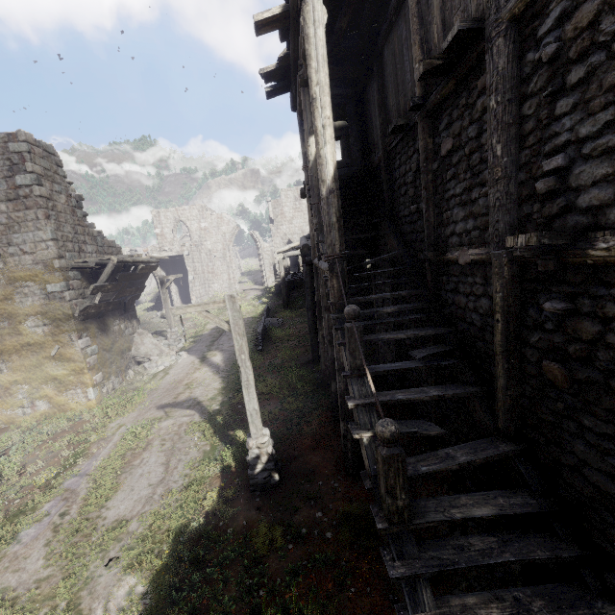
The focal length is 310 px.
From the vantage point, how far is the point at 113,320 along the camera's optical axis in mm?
15898

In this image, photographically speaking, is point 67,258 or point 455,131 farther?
point 67,258

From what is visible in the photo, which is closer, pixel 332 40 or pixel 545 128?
pixel 545 128

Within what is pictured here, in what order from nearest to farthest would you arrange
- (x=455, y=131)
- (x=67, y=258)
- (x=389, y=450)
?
1. (x=389, y=450)
2. (x=455, y=131)
3. (x=67, y=258)

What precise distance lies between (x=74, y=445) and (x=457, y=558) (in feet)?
40.7

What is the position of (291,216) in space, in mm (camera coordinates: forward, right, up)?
(36375, -1876, 10742)

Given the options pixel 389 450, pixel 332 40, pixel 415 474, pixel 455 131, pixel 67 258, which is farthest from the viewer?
pixel 67 258

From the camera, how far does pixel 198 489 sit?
7.77 meters

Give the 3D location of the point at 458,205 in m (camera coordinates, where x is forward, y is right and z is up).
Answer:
(5.37, 2.64, 1.79)

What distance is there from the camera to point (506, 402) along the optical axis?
441 cm

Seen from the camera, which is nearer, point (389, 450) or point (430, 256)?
point (389, 450)

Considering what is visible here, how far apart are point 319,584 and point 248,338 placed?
15.4m

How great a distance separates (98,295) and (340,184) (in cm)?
1074

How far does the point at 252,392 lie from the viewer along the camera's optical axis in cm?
735

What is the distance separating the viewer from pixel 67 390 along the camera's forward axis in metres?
13.1

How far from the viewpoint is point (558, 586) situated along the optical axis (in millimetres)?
3480

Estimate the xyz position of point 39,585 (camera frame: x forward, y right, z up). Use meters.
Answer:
(5.82, -5.07, -5.27)

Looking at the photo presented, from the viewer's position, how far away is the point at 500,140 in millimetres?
3945

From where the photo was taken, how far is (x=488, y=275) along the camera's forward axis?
4.68 m

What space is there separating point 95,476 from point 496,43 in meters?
12.5

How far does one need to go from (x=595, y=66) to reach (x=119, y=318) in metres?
19.0

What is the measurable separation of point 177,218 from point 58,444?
29.3 meters

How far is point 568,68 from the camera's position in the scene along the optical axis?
10.1 ft
